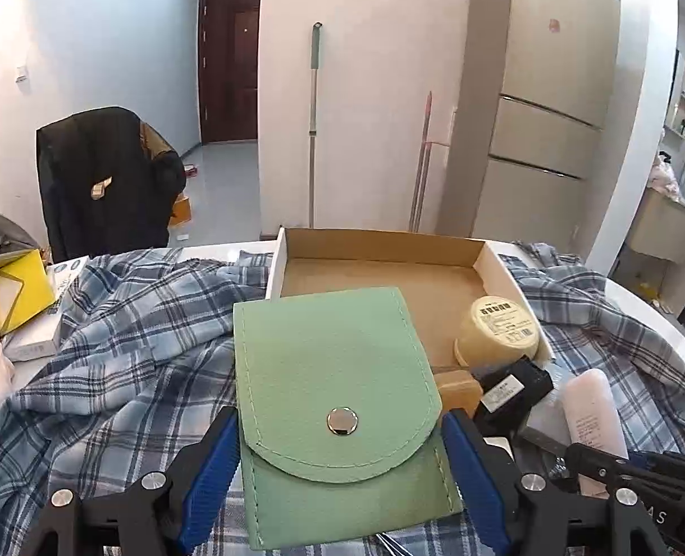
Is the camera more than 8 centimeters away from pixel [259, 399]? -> Yes
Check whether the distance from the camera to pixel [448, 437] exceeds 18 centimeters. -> No
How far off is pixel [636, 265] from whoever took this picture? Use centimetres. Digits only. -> 210.8
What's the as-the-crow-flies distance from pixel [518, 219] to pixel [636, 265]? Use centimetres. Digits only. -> 189.0
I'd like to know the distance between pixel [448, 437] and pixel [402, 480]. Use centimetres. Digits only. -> 2.1
